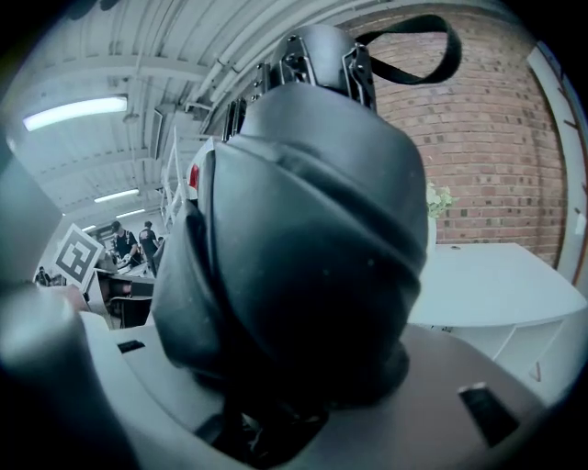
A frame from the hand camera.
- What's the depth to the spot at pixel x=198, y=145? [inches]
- Roughly 40.3 in
